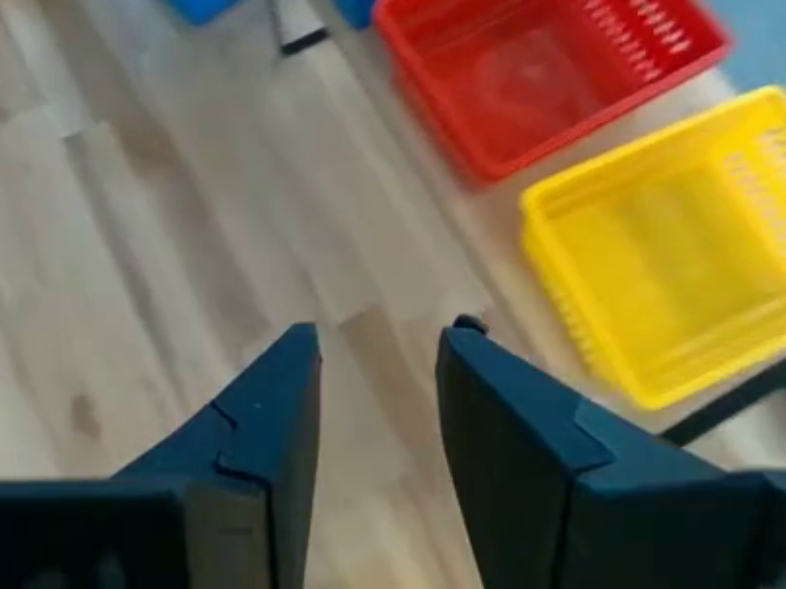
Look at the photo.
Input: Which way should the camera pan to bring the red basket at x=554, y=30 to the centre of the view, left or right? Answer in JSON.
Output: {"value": "right"}
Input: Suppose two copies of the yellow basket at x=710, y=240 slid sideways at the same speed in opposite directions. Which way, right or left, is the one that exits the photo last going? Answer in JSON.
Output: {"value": "left"}
